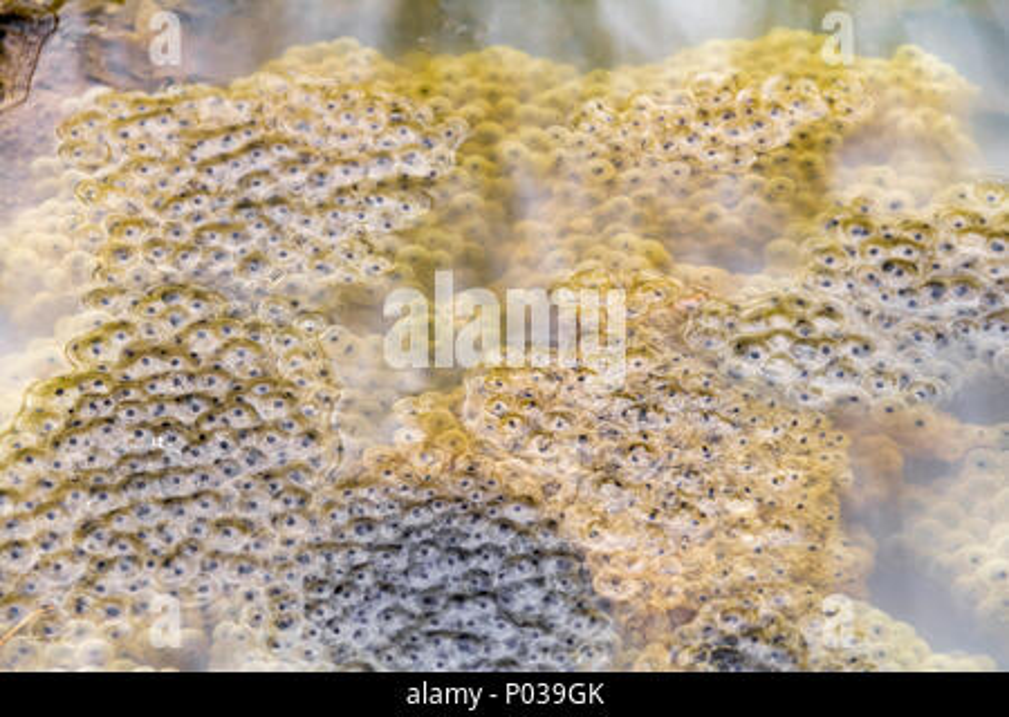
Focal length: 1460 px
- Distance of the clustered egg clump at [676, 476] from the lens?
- ~46.0 centimetres
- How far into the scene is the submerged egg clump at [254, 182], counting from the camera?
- ~51.2 centimetres
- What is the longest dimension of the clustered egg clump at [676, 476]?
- ~13.6 centimetres
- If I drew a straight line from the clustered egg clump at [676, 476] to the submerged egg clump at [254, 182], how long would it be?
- ~18.1 centimetres
